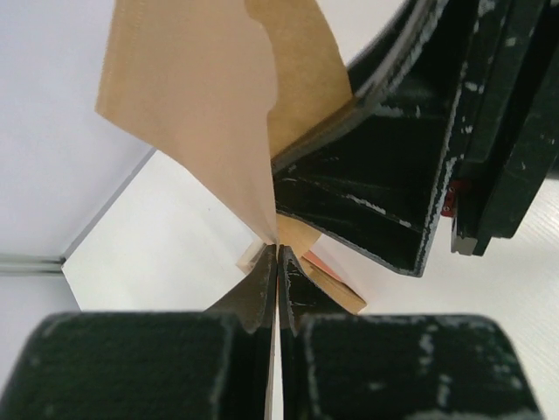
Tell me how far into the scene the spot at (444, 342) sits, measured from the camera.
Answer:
~0.032 m.
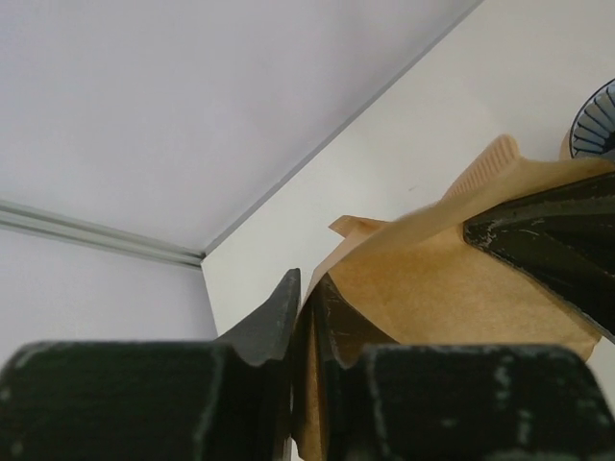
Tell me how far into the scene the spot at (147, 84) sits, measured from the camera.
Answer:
~0.495 m.
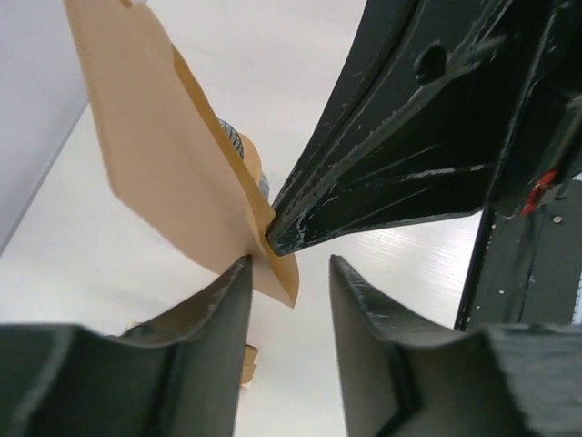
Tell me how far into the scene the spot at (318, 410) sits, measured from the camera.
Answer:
~0.460 m.
